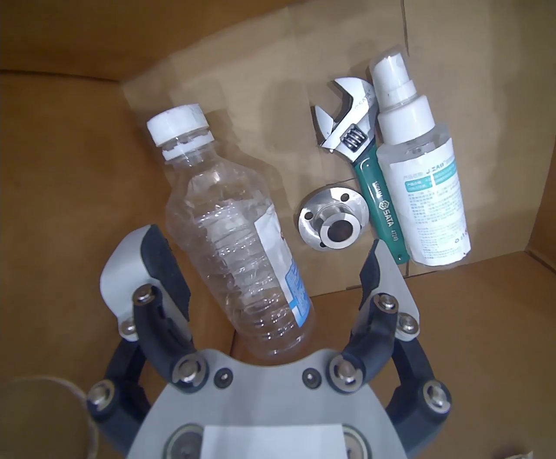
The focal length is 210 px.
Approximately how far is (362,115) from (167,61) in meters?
0.124

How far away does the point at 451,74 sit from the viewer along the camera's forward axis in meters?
0.115

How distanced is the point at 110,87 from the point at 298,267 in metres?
0.187

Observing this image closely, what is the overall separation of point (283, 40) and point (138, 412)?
18.2cm

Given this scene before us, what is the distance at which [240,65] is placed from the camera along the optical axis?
0.397 feet

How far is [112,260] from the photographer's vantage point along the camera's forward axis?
0.086 metres

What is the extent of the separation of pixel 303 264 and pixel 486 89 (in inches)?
6.82

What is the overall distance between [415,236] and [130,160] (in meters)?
0.192

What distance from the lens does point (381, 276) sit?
94 millimetres

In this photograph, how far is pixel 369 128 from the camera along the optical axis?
129mm

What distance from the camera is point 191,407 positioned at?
0.168 ft

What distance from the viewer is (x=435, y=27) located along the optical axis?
0.346ft

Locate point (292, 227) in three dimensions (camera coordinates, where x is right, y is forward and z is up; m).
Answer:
(0.019, 0.169, 0.003)

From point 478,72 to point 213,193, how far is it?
0.175 m

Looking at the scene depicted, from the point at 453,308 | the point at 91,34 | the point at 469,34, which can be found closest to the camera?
the point at 91,34

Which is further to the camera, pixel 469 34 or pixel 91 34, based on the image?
pixel 469 34

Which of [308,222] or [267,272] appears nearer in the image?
[267,272]

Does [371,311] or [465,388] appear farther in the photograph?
[465,388]

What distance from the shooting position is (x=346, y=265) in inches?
7.23

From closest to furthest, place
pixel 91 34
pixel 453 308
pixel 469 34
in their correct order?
pixel 91 34 → pixel 469 34 → pixel 453 308

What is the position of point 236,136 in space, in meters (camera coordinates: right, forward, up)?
(-0.023, 0.140, 0.065)

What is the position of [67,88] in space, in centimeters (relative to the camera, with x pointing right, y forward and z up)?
(-10.2, 9.4, 7.2)

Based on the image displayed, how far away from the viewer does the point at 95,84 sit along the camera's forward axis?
0.111 m
